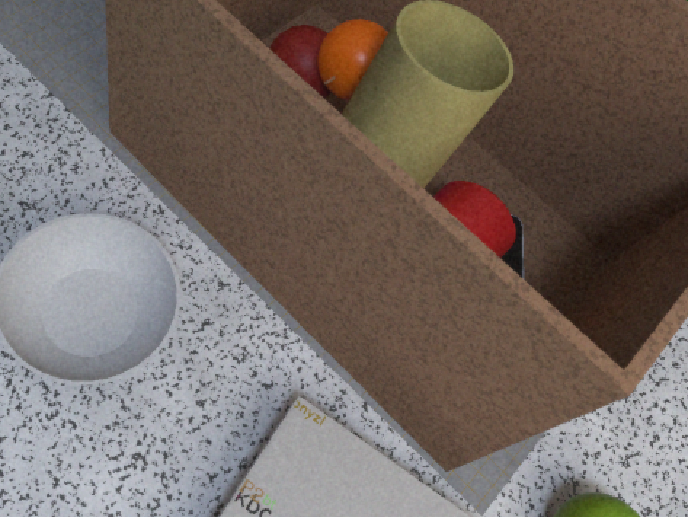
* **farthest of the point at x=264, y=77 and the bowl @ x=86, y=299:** the bowl @ x=86, y=299
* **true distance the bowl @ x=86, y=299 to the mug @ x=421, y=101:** 28.0 cm
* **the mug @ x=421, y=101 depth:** 44.8 cm
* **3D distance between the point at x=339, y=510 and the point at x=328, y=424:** 5.6 cm
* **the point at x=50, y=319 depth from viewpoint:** 51.3 cm
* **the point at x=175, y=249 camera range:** 56.7 cm
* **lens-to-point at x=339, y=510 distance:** 48.3 cm
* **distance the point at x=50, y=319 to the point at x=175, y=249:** 11.0 cm
